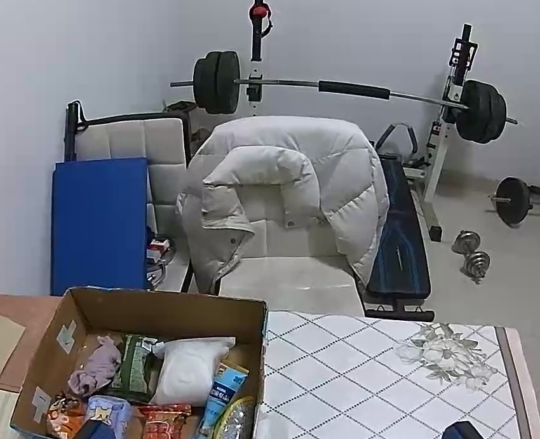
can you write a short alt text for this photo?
an open box of packaged items sits on a table, with a coat-draped chair and weightlifting gear behind it.
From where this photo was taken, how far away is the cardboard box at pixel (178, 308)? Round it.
57 cm.
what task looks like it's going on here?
packing or unpacking a box
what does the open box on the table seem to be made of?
it looks like it's made of brown cardboard.
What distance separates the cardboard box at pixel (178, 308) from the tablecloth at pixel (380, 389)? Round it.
34 cm.
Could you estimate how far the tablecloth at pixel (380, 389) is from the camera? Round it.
55 cm.
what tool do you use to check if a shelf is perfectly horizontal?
a spirit level
